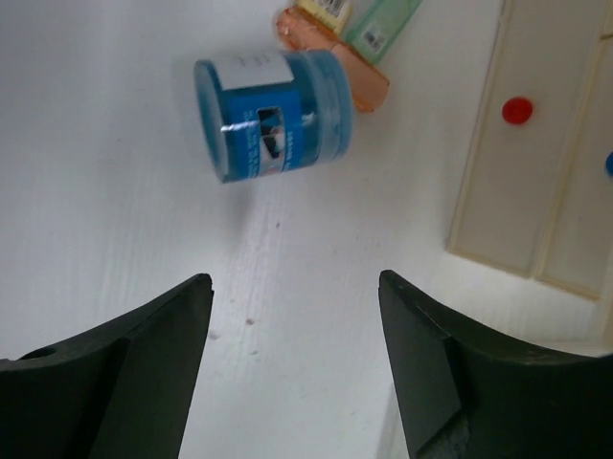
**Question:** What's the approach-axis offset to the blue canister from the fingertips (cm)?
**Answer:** 7.9 centimetres

